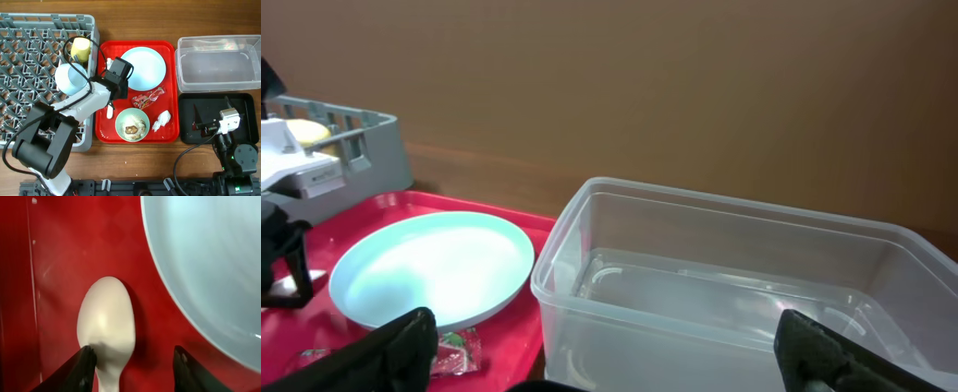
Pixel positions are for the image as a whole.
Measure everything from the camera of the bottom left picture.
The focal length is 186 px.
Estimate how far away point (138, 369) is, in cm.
10.9
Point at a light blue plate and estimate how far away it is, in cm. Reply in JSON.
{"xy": [237, 260], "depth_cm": 10.5}
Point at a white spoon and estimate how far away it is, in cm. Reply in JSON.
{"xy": [107, 323], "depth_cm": 9.2}
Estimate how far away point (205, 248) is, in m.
0.104
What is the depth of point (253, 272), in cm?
10.5
